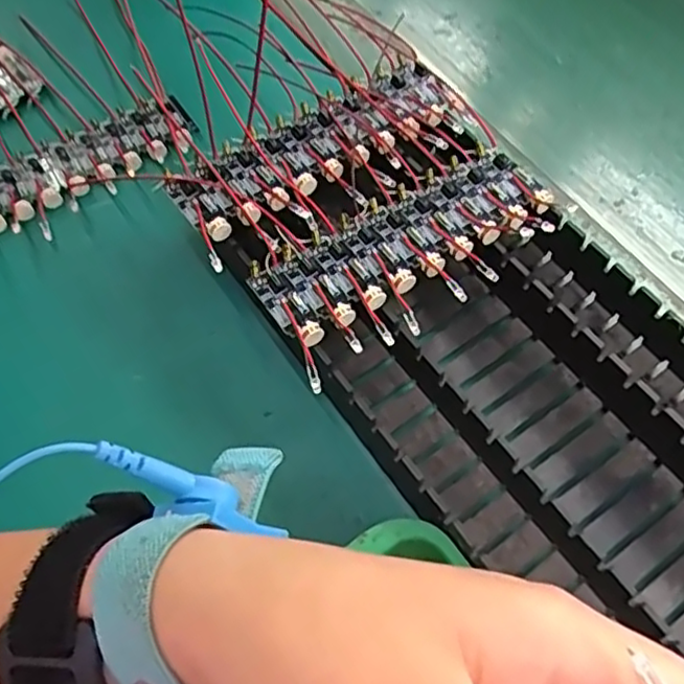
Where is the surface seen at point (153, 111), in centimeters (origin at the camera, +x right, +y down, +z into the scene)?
(-10.8, -13.2, 39.0)

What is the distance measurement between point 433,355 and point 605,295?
8.9 cm

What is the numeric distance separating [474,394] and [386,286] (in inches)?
2.46

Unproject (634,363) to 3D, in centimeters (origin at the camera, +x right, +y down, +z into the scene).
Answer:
(13.3, 1.0, 30.7)

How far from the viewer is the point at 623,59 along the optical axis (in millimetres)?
445

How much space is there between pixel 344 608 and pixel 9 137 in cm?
37.3

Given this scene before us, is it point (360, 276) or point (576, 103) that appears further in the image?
point (576, 103)

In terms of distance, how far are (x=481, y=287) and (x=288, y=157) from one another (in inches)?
4.40

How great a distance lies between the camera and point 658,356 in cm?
30.8

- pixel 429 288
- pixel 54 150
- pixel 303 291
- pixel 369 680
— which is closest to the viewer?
pixel 369 680

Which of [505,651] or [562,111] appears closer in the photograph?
[505,651]

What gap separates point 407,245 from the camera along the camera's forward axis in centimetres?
30.1

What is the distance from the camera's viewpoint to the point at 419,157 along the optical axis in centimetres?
32.5

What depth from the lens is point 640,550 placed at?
0.27 meters

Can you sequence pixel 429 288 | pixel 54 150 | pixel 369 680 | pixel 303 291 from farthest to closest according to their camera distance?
pixel 54 150 > pixel 429 288 > pixel 303 291 > pixel 369 680

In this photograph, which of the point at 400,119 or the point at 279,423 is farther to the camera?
the point at 400,119

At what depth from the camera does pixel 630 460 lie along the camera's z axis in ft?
0.94

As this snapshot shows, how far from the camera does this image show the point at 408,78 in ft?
1.15

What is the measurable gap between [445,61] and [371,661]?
37.6 cm

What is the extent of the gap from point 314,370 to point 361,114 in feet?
0.48

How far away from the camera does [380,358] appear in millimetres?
314

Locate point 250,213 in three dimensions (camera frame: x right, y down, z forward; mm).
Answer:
(-41, -58, 308)

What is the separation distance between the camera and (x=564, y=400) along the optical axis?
0.986 feet
